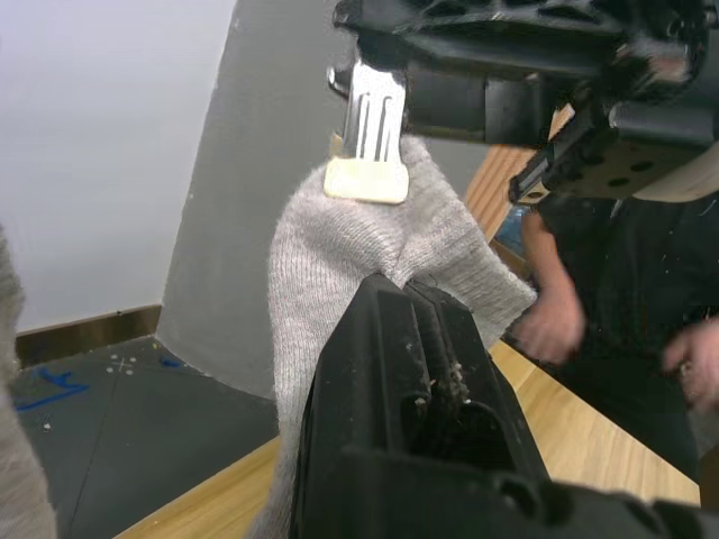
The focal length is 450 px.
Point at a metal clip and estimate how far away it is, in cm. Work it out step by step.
Pixel: (370, 126)
Endpoints: (364, 200), (381, 71)
Apparent span = √((381 − 364)² + (200 − 71)²) = 130 px
Real span ≈ 3.1 cm
Depth = focal length × real span ÷ apparent span = 450 × 3.1 ÷ 130 = 10.7 cm
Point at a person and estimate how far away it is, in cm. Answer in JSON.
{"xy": [607, 282], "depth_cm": 84.5}
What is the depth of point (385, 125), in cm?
10.7
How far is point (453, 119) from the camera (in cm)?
12.7
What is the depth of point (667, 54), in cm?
8.4
